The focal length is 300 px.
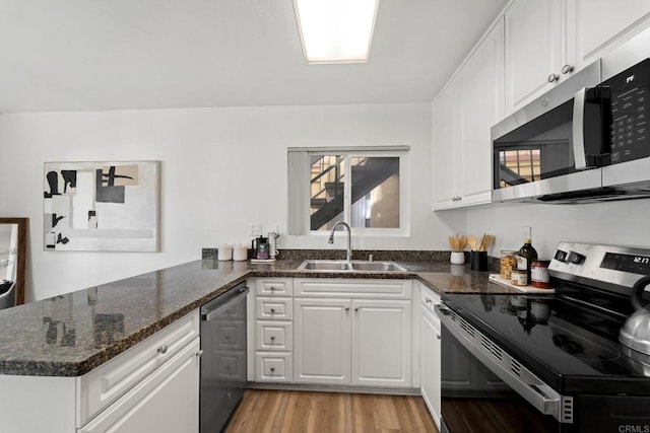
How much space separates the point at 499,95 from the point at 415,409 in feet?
6.40

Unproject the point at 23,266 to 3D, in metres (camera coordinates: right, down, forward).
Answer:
(-2.85, 0.47, 2.84)

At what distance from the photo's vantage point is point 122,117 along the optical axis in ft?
9.43

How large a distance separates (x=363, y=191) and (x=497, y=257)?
1.24 meters

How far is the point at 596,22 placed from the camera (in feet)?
3.07

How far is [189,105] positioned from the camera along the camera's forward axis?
2.78 meters

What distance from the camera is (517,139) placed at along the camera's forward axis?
1.24m

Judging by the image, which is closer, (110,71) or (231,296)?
(231,296)

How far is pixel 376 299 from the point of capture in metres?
2.11

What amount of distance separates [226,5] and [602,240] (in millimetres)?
2036

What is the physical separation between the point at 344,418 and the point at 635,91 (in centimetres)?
204

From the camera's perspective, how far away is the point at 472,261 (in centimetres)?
220

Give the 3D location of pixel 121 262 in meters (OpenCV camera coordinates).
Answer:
(-1.94, 0.43, 2.86)

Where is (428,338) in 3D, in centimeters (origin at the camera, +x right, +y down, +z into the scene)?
(64, 76, 187)

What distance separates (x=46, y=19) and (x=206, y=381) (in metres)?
2.07

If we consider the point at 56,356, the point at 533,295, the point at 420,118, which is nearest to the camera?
the point at 56,356

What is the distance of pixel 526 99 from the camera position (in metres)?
1.30

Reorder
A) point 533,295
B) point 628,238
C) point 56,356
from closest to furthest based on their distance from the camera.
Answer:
1. point 56,356
2. point 628,238
3. point 533,295

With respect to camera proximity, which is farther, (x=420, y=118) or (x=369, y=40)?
(x=420, y=118)

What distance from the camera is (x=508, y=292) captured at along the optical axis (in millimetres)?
1481

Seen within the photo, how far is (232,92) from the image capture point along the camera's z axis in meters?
2.49

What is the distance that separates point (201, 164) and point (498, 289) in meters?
2.58

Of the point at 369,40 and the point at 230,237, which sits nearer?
the point at 369,40
